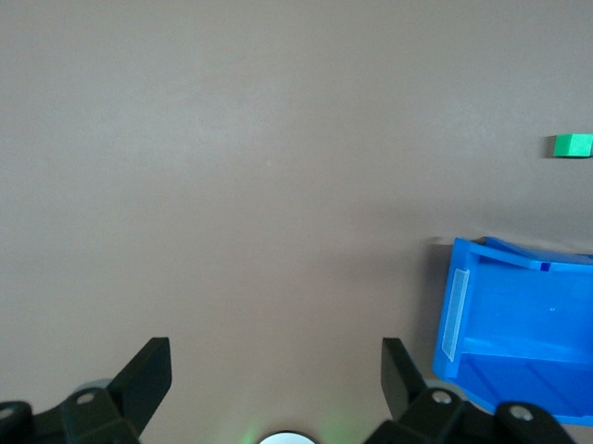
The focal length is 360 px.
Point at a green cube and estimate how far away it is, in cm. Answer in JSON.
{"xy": [573, 146], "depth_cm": 54.6}
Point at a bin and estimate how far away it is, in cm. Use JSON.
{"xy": [462, 315], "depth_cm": 57.1}
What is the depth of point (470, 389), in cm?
56.6
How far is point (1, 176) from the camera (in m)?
0.620
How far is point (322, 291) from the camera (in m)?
0.645
